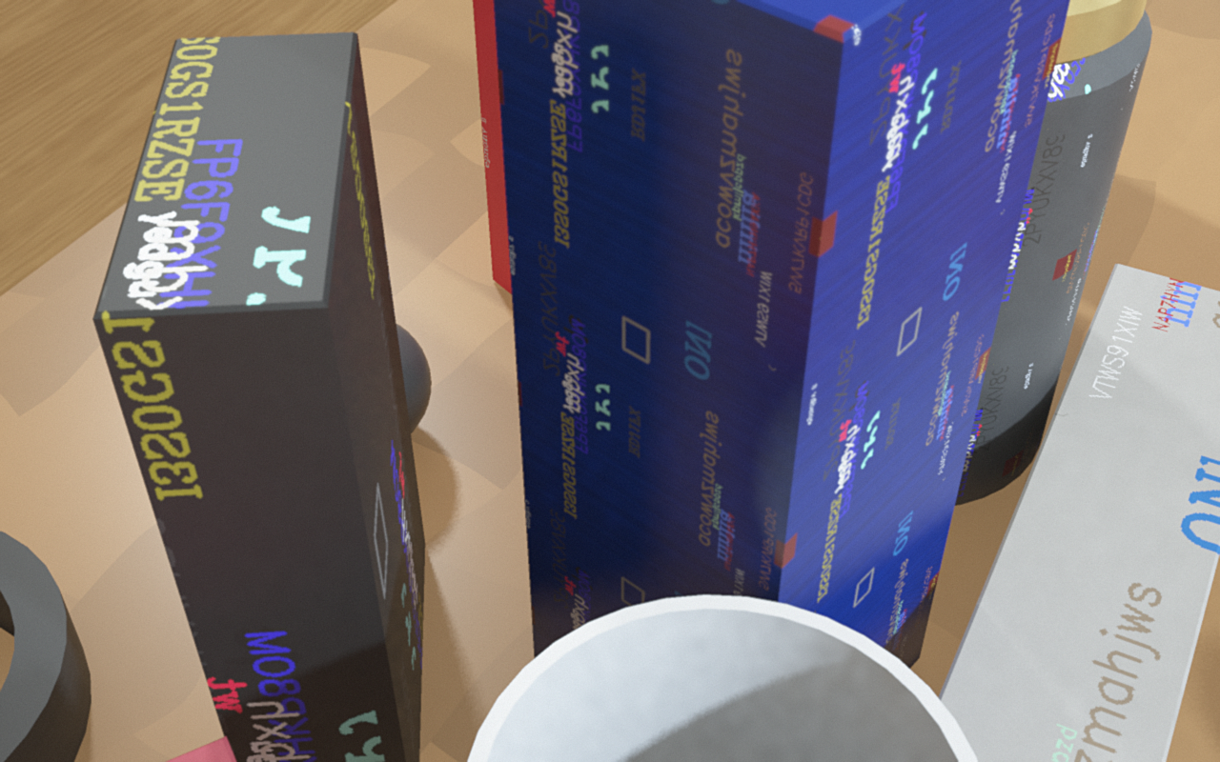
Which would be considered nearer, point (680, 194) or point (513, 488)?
point (680, 194)

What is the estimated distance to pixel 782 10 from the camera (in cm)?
19.3

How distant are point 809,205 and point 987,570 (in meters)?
0.205

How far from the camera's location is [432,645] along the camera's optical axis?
367 mm

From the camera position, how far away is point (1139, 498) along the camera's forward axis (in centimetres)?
35.2

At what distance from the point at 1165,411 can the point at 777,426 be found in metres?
0.178

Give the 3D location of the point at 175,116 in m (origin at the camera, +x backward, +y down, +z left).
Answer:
(-0.264, -0.048, 0.079)

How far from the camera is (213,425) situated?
0.240m

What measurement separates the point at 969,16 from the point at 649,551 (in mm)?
121

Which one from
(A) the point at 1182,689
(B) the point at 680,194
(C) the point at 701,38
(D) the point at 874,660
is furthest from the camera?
(A) the point at 1182,689

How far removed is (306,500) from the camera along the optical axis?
0.831 ft

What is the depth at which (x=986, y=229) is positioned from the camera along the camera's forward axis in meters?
0.260

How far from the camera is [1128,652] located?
318 millimetres

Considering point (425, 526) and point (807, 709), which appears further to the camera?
point (425, 526)

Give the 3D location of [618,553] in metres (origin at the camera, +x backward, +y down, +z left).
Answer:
(-0.294, 0.035, -0.002)

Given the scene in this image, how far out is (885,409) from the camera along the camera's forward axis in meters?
0.263

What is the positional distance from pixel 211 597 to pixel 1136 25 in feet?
0.749
